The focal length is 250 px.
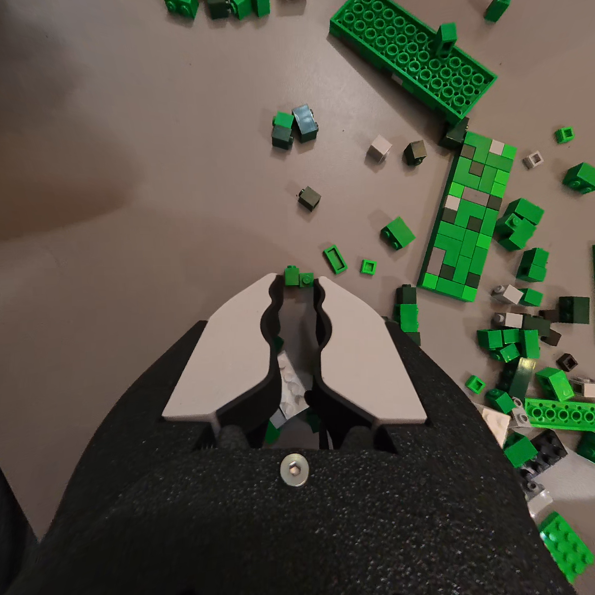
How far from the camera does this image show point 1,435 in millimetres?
135

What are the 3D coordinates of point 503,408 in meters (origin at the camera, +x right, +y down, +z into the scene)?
(0.117, 0.063, 0.142)

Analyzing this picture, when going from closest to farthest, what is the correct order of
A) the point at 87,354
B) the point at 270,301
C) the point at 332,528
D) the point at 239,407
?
the point at 332,528 < the point at 239,407 < the point at 270,301 < the point at 87,354

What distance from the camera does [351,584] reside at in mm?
37

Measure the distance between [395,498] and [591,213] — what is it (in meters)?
0.219

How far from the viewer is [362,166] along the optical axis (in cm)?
15.0

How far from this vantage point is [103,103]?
0.144 meters

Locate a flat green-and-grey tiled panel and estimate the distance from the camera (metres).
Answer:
[466,218], 0.146 metres

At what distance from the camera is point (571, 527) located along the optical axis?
14.9 cm

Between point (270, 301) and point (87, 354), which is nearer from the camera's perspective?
point (270, 301)

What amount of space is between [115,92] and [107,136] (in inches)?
1.03

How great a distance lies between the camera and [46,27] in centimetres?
14.3

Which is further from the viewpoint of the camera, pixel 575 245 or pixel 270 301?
pixel 575 245

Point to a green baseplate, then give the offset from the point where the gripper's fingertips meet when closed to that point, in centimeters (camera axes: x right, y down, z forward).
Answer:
[412, 61], offset (6.5, -12.5, -0.1)

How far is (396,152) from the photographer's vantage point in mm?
152

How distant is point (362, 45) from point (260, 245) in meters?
0.130

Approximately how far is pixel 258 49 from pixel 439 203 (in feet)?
0.468

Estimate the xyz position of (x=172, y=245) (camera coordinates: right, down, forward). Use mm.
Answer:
(-72, -30, 144)

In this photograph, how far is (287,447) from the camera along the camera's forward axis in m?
0.143
